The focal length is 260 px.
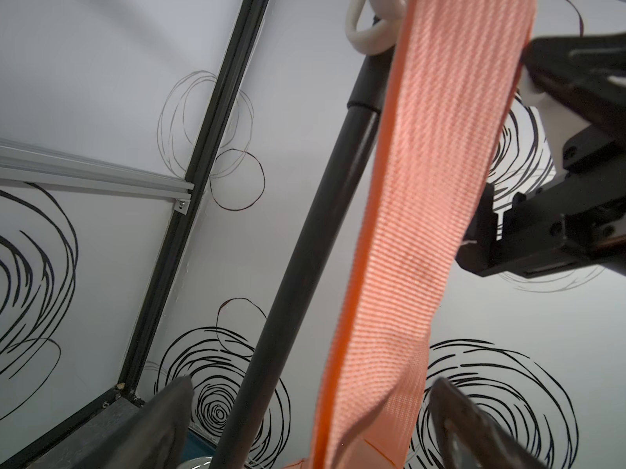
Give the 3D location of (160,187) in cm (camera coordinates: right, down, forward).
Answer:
(-25.9, -7.4, 44.0)

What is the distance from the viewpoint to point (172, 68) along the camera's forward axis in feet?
1.28

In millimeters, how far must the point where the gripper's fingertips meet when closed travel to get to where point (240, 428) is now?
112

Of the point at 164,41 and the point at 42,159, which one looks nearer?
the point at 42,159

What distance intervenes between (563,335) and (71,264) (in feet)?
2.52

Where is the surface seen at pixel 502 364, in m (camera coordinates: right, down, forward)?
(0.327, 0.211, 0.454)

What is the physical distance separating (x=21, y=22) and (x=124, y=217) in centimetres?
24.3

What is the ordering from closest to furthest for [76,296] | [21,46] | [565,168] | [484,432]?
1. [484,432]
2. [565,168]
3. [21,46]
4. [76,296]

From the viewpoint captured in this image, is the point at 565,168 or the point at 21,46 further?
the point at 21,46

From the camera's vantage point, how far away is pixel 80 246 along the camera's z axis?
0.37m

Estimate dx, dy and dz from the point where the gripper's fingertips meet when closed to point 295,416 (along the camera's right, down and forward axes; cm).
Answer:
(-3.4, 29.3, 43.0)

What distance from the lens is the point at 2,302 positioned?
1.005 feet

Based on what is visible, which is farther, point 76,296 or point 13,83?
point 76,296

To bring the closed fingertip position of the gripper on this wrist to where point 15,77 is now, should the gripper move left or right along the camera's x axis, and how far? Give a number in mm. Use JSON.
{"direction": "left", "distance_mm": 277}

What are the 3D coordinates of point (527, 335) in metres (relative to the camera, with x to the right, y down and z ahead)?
(0.363, 0.160, 0.444)

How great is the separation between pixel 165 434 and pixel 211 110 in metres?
0.53

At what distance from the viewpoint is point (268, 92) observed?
50.7 cm

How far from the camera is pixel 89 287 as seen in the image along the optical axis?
407mm

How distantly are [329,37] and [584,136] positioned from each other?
45.2cm

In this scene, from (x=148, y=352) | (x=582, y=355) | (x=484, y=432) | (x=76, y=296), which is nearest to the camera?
(x=484, y=432)

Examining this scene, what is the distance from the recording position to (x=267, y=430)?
537 millimetres

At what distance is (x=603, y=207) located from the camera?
5.58 inches

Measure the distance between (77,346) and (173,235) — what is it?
0.742ft

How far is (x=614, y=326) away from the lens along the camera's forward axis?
16.62 inches

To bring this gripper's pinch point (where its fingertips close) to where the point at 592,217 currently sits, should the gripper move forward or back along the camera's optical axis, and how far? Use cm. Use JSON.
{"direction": "forward", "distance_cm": 5.1}

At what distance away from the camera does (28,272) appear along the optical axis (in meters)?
0.32

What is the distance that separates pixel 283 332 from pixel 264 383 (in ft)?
0.11
